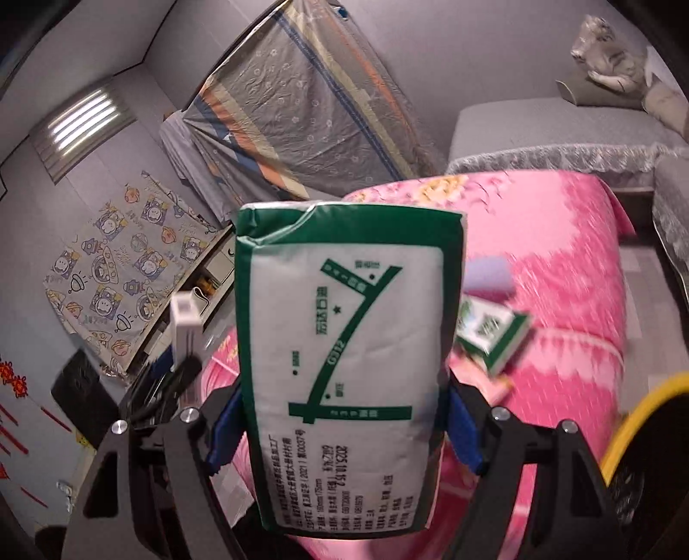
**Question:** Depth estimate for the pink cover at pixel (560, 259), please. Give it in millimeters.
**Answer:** 270 mm.

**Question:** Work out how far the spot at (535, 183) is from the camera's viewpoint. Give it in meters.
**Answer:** 0.387 m.

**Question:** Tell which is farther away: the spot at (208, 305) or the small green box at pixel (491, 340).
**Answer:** The spot at (208, 305).

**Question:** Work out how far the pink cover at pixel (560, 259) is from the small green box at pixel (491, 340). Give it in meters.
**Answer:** 0.174 m.

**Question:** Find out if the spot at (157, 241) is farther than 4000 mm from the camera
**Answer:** No.

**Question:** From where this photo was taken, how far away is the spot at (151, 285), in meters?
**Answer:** 1.925 m.

